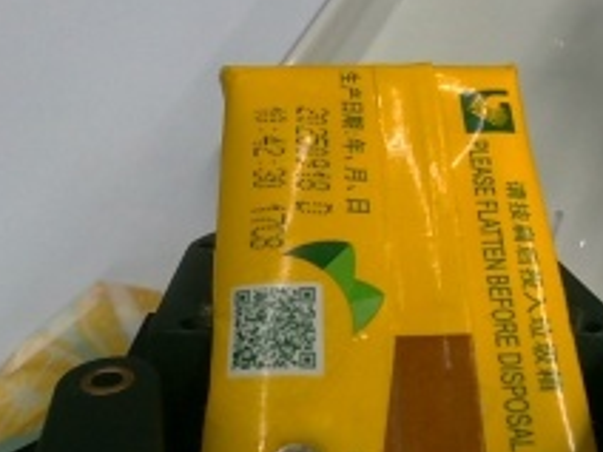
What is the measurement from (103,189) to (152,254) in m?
0.040

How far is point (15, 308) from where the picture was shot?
25.3 cm

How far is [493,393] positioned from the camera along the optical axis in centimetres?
6.8

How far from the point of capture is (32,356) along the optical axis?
0.234 meters

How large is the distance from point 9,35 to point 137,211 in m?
0.128

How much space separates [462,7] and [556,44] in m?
0.054

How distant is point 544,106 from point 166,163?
188mm

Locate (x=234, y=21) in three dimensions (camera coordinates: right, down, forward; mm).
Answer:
(-36, -110, 334)

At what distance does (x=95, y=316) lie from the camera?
0.230m

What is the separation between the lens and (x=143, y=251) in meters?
0.269

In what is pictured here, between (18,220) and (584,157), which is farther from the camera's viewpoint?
(584,157)

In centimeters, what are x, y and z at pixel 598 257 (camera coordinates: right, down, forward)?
(13.3, 1.4, 27.3)

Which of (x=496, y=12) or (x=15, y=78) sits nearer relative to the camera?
(x=15, y=78)

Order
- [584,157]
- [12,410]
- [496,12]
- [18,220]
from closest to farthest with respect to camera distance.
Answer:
[12,410]
[18,220]
[584,157]
[496,12]

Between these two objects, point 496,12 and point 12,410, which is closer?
point 12,410

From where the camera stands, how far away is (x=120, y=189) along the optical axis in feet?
0.922

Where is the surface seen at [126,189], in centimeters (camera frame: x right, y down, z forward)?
(-7.9, -1.7, 28.1)

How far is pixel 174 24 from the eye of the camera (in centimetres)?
33.2

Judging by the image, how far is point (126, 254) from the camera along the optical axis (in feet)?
0.877

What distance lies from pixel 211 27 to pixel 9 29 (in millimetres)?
104

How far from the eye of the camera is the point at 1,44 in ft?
1.041

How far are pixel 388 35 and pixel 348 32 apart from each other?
0.027m

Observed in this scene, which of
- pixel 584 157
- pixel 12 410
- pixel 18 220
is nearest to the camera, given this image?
pixel 12 410
